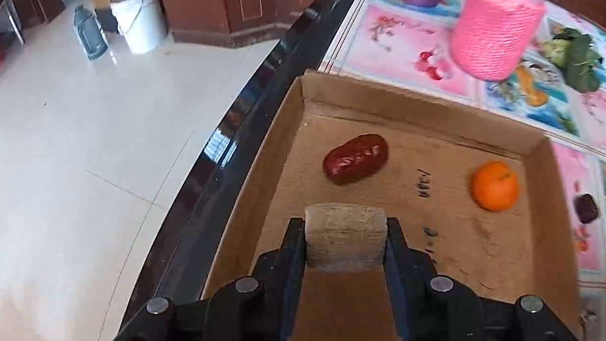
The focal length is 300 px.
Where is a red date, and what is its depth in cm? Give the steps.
Pixel: (357, 158)
Opposite edges: (325, 175), (388, 144)
Span in the image = √((388 - 325)² + (175 - 144)²) = 70 px
Real span ≈ 4.6 cm
Distance from the camera = focal length · real span / span in the image = 300 · 4.6 / 70 = 19.7 cm
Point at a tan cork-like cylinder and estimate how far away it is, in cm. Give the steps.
Pixel: (346, 242)
Opposite edges: (305, 237), (386, 237)
Span in the image = 386 - 305 = 81 px
Real span ≈ 3.1 cm
Distance from the camera = focal length · real span / span in the image = 300 · 3.1 / 81 = 11.5 cm
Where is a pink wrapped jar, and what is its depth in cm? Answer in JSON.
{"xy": [503, 23], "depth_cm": 22.9}
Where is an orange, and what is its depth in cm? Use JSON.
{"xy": [495, 186], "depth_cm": 18.3}
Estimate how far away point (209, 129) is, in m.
1.138
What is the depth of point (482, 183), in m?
0.190
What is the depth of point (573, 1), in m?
0.917
